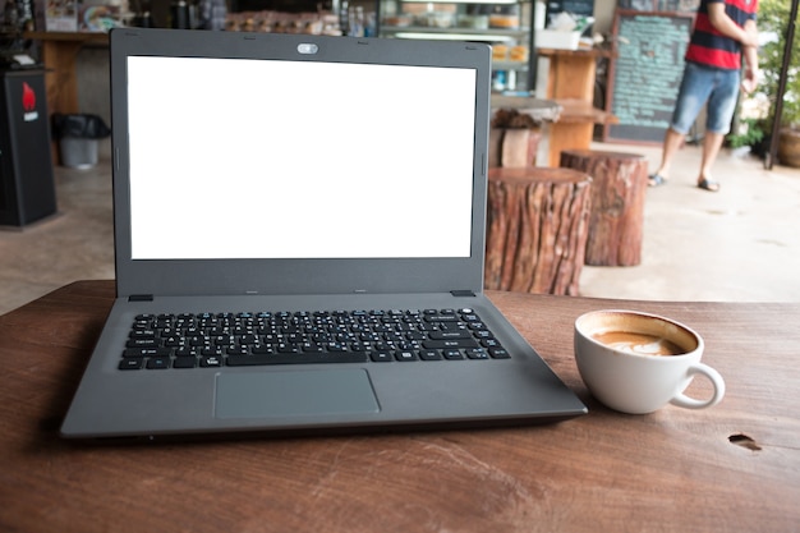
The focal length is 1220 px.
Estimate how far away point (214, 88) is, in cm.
105.9
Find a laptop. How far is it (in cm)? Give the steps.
Position in the image: (303, 243)
Opposite edges: (111, 67), (529, 423)
Apparent span = √((529 − 111)² + (423 − 67)²) = 549 px
True span ≈ 47.9 cm
Distance = focal length × true span / apparent span = 1220 × 47.9 / 549 = 106.4 cm
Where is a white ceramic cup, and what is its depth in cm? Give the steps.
Position in the image: (639, 364)
Opposite edges: (575, 341), (723, 389)
Apparent span = √((723 − 575)² + (389 − 341)²) = 156 px
True span ≈ 11.5 cm
Distance = focal length × true span / apparent span = 1220 × 11.5 / 156 = 89.9 cm
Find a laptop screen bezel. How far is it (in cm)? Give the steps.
Position in the image: (288, 266)
Opposite edges: (114, 166), (484, 187)
Apparent span = √((484 − 114)² + (187 − 166)²) = 371 px
True span ≈ 32.8 cm
Distance = focal length × true span / apparent span = 1220 × 32.8 / 371 = 107.9 cm
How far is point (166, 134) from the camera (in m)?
1.055
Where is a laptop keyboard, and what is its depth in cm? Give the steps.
Position in the image: (307, 339)
Opposite edges: (127, 343), (491, 335)
Apparent span = √((491 − 127)² + (343 − 335)²) = 364 px
True span ≈ 29.1 cm
Distance = focal length × true span / apparent span = 1220 × 29.1 / 364 = 97.5 cm
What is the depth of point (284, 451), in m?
0.850
